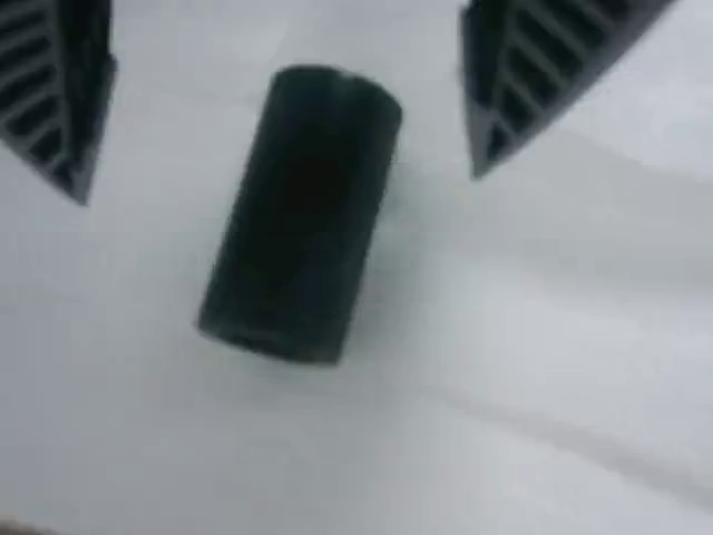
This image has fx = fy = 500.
- Which one is less deep in the scene, point (x=540, y=51) or point (x=530, y=304)?
- point (x=540, y=51)
- How far does the camera sit from point (x=599, y=245)? Round it.
- 0.14 metres
- What's the range from the camera to point (x=54, y=106)? Round it.
- 0.08 metres
- More than 0.4 metres between the camera and point (x=653, y=469)?
- no
- Estimate the distance between the camera and point (x=621, y=294). Round it.
- 0.14 metres
